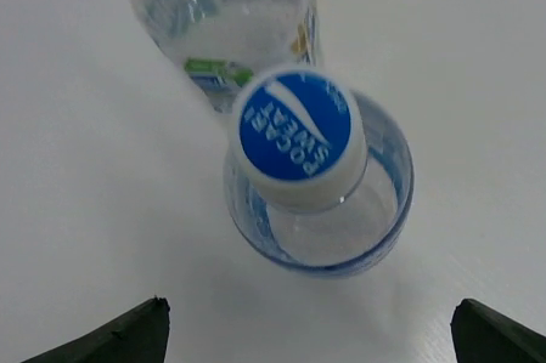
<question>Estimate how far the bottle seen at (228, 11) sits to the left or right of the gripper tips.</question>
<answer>left 2.7 centimeters</answer>
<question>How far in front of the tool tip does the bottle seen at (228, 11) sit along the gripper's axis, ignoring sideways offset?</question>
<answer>about 8.3 centimeters</answer>
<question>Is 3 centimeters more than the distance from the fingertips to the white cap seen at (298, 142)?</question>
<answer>no</answer>
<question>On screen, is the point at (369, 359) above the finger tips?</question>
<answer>no</answer>
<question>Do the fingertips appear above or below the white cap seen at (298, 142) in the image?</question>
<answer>below</answer>
